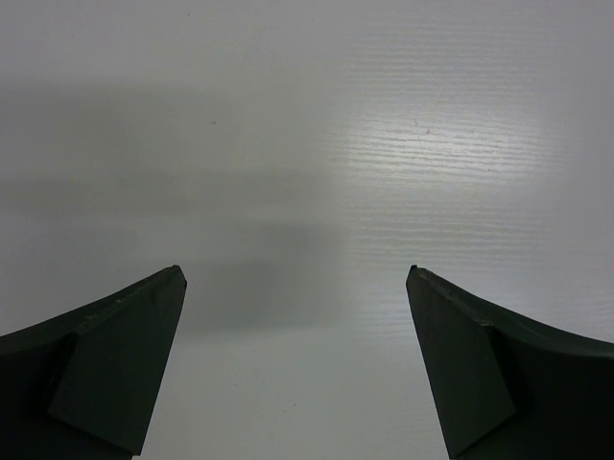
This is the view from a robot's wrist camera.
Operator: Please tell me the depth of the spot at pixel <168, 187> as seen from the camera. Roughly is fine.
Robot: 8 inches from the camera.
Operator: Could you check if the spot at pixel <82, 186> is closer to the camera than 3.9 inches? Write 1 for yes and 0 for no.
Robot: 0
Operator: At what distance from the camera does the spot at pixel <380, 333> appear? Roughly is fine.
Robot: Somewhere near 9 inches.
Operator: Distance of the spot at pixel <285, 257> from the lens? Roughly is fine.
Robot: Roughly 9 inches from the viewpoint.
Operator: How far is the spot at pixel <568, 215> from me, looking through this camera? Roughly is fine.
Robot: Maybe 9 inches.
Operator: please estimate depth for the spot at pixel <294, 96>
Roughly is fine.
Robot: About 8 inches.
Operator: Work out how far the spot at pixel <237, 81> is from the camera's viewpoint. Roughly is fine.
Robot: Its depth is about 8 inches.
